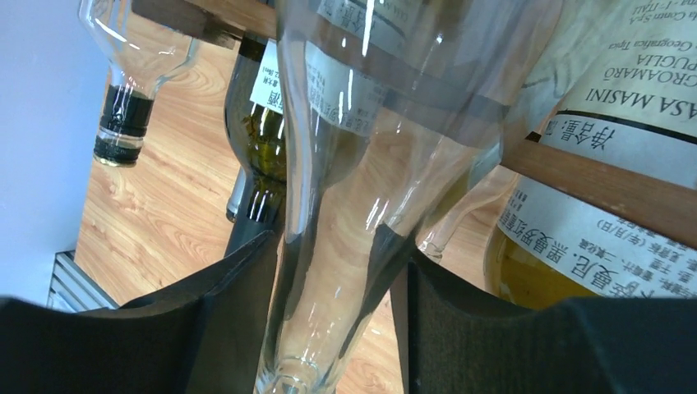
<question>What is the depth value of the surface at column 474, row 238?</question>
<answer>~0.295 m</answer>
<question>Find the distance between the surface at column 201, row 162 and the camera.</question>
<answer>~0.442 m</answer>
<question>what is distance of the surface at column 555, row 276 to the camera</question>
<answer>~0.108 m</answer>
<question>Calculate the distance from the surface at column 459, row 165 to the surface at column 28, row 295.</question>
<answer>~0.803 m</answer>
